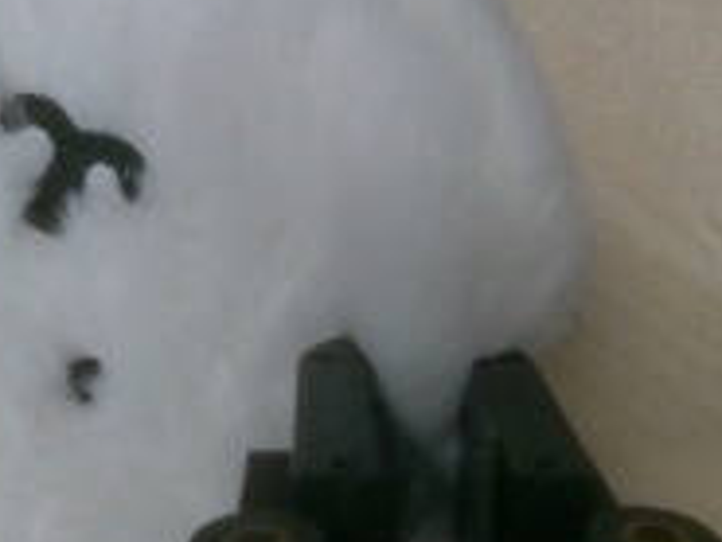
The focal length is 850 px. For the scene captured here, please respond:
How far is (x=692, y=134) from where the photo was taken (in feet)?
0.397

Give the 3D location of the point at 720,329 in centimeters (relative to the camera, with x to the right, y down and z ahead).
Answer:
(5.0, 0.8, 12.1)

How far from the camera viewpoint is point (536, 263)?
98 millimetres

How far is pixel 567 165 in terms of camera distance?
0.378 ft

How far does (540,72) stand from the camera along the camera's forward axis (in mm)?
115

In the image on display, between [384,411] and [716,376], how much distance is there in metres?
0.054

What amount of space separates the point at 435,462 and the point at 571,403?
0.116 feet

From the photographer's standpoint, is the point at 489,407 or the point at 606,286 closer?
the point at 489,407

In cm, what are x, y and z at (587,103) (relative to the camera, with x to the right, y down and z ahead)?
(3.2, -2.3, 12.3)

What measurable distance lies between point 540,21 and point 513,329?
49 millimetres

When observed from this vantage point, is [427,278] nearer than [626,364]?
Yes

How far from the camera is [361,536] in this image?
0.247ft

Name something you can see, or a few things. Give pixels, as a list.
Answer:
- pouch (95, 204)

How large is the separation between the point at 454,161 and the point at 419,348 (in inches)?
0.84

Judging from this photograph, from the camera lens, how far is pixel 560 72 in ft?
0.402

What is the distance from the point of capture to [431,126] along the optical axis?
96 millimetres

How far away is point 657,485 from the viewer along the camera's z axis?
12.3 cm
